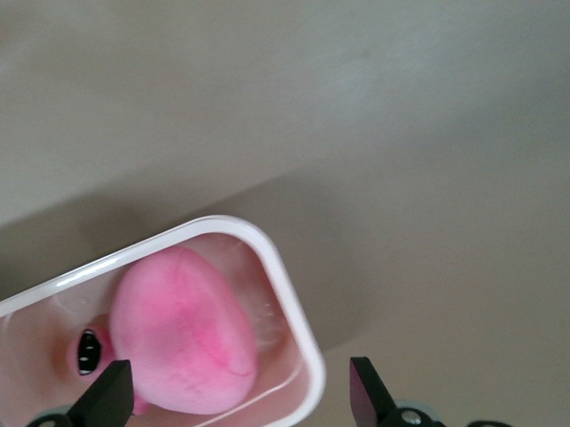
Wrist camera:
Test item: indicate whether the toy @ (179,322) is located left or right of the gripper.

left

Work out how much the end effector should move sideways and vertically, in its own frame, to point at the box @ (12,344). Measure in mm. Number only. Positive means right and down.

-266, 92

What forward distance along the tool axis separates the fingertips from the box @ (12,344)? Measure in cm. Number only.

23.1

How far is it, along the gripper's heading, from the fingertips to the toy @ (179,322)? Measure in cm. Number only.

18.6

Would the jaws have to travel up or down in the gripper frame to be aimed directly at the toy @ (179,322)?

down

